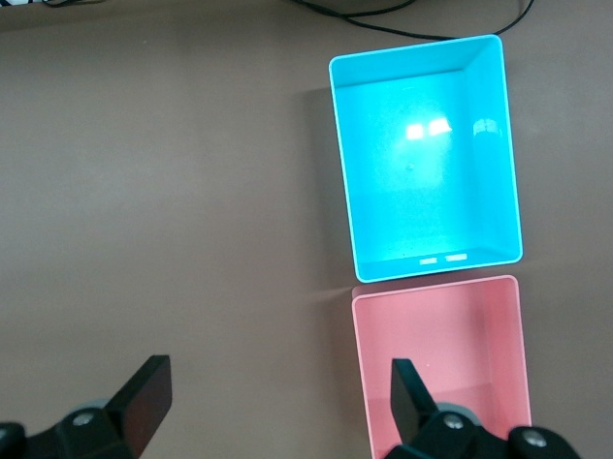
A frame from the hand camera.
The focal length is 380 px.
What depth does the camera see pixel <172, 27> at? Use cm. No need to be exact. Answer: 62 centimeters
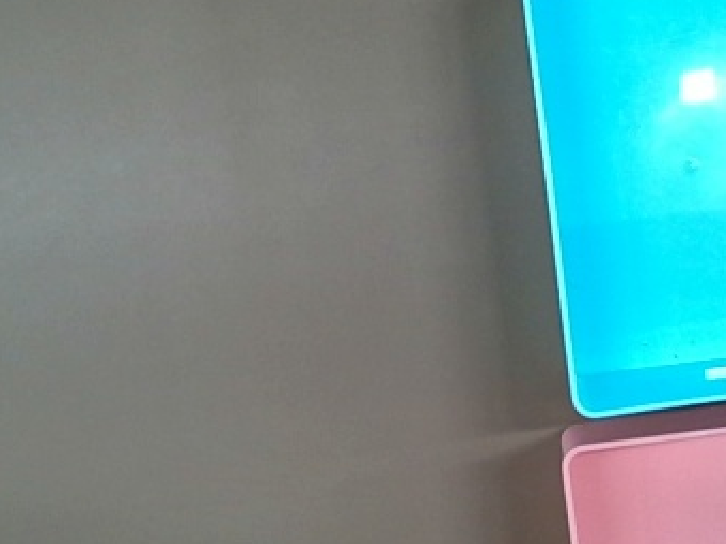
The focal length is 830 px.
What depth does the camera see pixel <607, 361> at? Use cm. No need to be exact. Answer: 62 centimeters
